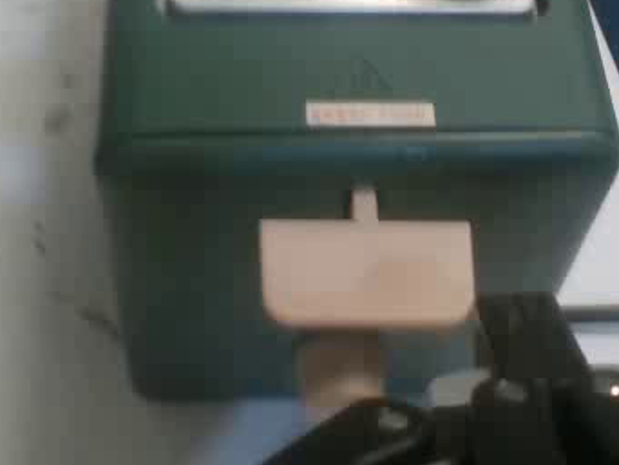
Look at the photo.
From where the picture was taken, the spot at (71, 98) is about 468 millimeters away.
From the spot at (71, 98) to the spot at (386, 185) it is 240 millimeters.
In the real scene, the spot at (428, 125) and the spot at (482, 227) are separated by 40 millimeters, point to point.
